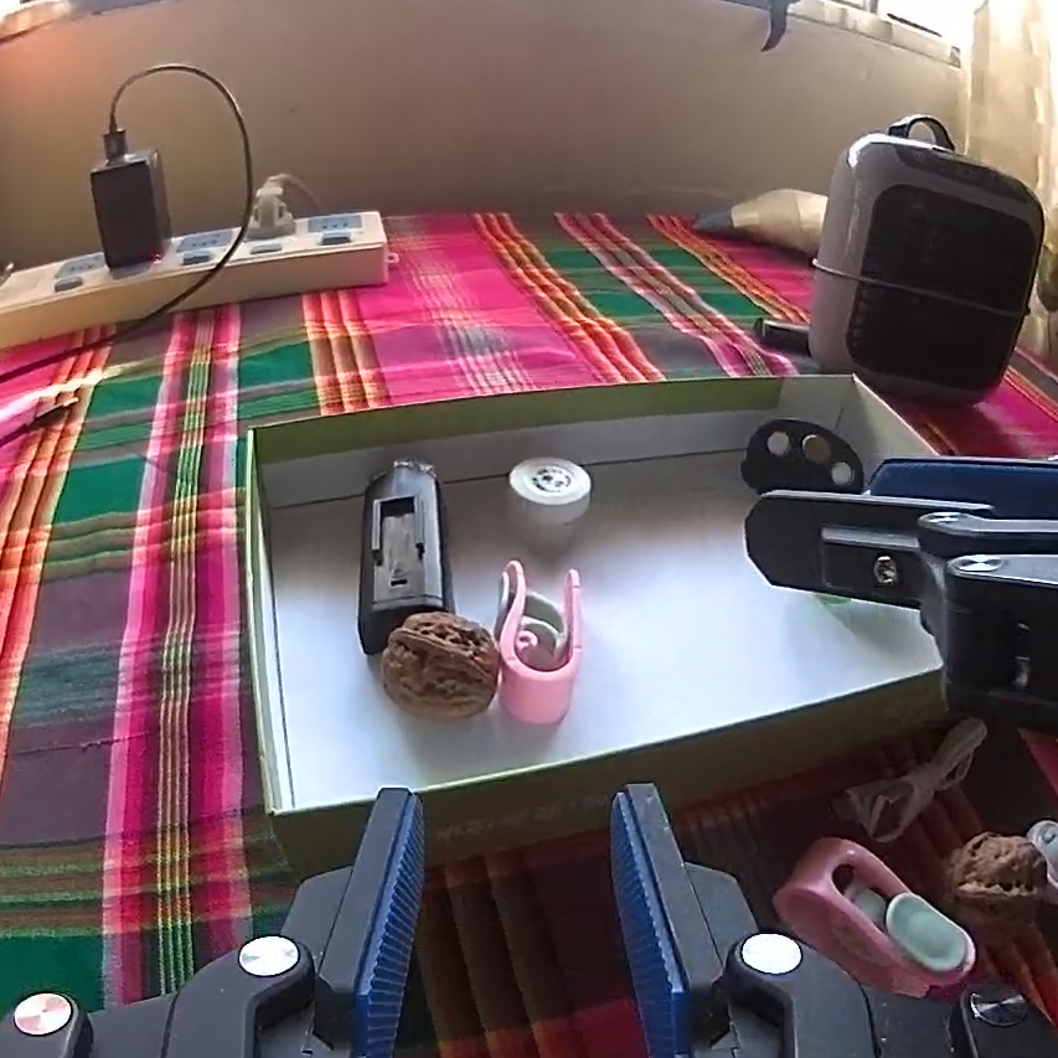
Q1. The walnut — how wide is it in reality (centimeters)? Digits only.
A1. 3.0

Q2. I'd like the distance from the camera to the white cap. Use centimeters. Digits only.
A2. 24.1

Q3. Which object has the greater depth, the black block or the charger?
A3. charger

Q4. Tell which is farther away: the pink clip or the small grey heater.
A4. small grey heater

